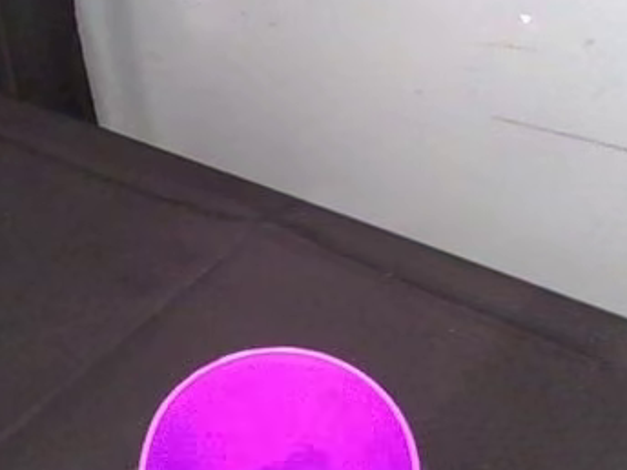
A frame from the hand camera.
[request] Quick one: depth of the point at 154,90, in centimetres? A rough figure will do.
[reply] around 91 centimetres
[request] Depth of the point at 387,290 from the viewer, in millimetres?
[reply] around 388 millimetres
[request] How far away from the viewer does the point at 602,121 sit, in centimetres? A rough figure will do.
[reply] around 60 centimetres
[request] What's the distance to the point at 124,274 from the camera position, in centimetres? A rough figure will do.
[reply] around 40 centimetres
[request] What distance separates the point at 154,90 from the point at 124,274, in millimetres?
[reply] around 556 millimetres
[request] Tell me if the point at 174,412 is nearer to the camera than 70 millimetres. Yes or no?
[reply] no
